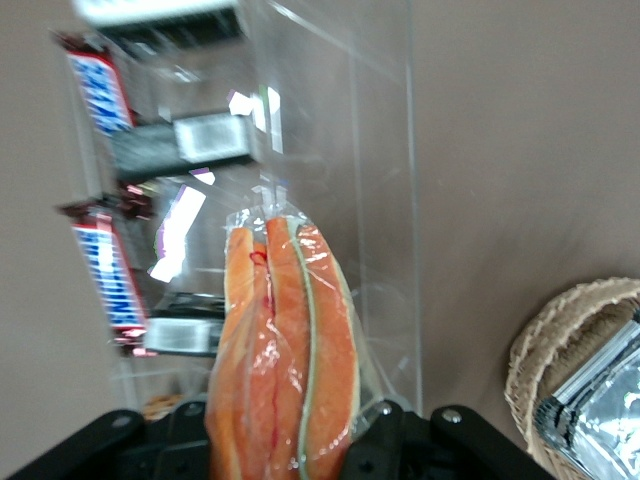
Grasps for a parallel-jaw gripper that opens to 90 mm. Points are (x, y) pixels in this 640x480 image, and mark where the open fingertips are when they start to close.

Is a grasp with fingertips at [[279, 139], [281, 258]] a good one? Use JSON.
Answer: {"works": false, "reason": "slips"}

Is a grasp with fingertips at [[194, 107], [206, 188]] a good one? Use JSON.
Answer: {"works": true}

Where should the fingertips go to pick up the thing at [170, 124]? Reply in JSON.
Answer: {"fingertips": [[185, 102], [203, 193]]}

